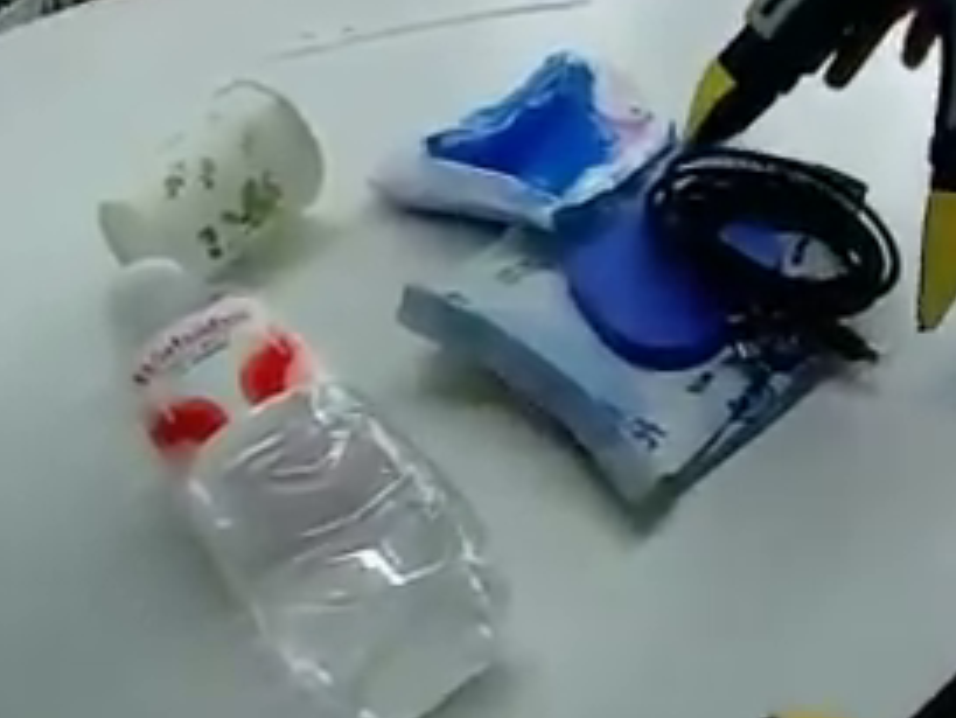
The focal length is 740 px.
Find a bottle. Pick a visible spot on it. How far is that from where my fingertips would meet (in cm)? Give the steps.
Where the fingertips would meet: at (357, 694), depth ≈ 12.4 cm
Bottle: at (334, 530), depth ≈ 16.3 cm
Forward = object depth − fingertip depth = 16.3 − 12.4 = 3.9 cm
Right of the fingertips ≈ -0.6 cm
Down from the fingertips ≈ -2.4 cm
Straight-line distance = √(forward² + right² + down²) = √(3.9² + (-0.6)² + (-2.4)²) = 4.6 cm
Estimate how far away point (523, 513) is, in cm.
20.9
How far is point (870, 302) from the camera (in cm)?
22.2
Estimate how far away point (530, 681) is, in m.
0.17
